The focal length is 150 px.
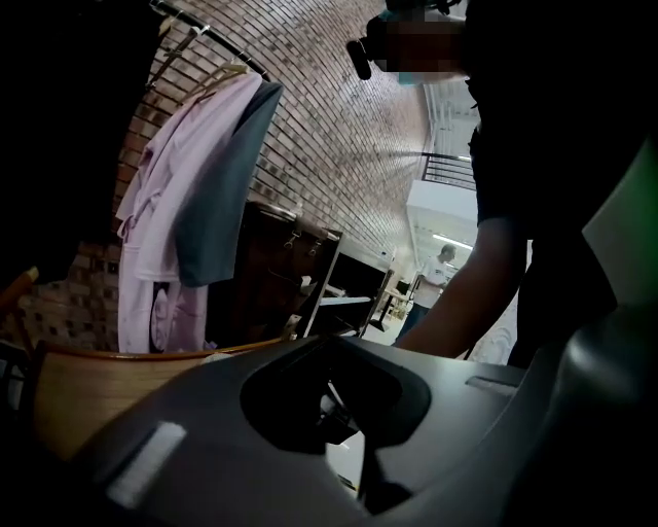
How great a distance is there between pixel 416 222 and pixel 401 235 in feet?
2.718

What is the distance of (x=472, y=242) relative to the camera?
3146 millimetres

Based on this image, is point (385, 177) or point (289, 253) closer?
point (289, 253)

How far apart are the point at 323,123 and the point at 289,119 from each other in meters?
0.285

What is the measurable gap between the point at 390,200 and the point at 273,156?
192.0 centimetres

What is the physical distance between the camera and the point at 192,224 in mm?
222

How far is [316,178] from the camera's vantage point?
0.988 m

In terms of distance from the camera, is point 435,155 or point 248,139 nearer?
point 248,139

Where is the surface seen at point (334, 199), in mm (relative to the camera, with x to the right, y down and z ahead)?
(45, -508, 1207)

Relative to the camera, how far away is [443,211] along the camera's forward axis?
2491 millimetres

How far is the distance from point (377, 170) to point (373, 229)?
0.744 metres

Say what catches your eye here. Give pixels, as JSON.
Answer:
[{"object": "rail", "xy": [218, 39]}]

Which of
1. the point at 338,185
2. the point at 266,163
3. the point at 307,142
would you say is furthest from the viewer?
the point at 338,185

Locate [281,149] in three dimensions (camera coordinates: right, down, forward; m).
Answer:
(-0.261, -0.613, 0.722)

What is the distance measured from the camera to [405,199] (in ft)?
9.127

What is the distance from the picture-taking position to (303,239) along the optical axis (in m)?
0.485

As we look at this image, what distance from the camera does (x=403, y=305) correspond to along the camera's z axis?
3.989 meters

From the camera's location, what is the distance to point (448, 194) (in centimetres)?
243.7
